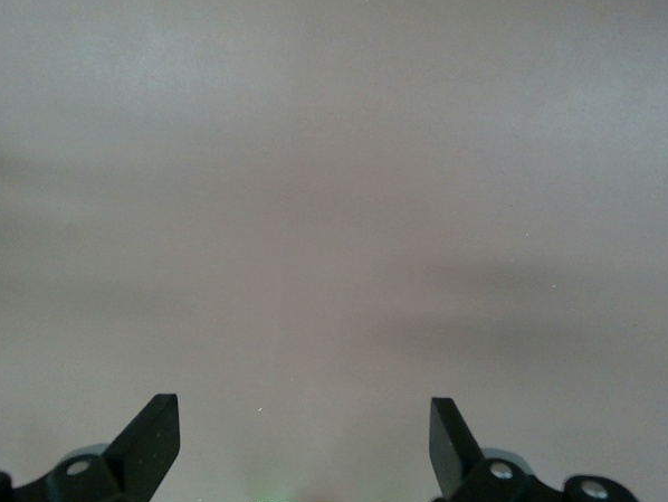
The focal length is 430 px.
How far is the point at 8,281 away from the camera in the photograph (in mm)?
565

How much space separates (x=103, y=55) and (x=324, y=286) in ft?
1.25

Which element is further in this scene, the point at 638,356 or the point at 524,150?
the point at 638,356

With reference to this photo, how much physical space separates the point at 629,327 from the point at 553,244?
0.16 meters

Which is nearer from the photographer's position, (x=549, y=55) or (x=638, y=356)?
(x=549, y=55)

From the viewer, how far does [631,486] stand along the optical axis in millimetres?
622

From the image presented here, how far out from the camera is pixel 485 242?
545 millimetres

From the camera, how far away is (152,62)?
0.50 meters

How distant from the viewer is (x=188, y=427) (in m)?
0.61

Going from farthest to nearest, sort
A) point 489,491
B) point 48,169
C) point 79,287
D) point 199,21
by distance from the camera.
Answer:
point 79,287 → point 48,169 → point 199,21 → point 489,491

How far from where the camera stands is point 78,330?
0.58 meters

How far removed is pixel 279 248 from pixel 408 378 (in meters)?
0.25

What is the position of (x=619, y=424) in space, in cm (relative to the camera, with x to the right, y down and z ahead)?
(40.1, 24.4, 60.0)

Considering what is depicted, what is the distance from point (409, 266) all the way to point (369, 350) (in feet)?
0.41

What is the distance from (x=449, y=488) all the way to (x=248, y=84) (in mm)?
482

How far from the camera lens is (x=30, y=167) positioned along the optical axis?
0.53 meters

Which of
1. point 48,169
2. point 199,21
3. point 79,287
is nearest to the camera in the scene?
point 199,21

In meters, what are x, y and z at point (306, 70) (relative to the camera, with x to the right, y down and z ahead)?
(-0.032, -0.209, 0.501)

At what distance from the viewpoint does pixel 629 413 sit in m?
0.60

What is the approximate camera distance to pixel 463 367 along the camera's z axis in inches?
23.01

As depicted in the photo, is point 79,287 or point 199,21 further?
point 79,287

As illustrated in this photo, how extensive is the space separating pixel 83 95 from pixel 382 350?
488 millimetres

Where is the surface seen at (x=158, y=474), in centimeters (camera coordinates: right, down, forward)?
(-5.4, 6.8, 13.1)
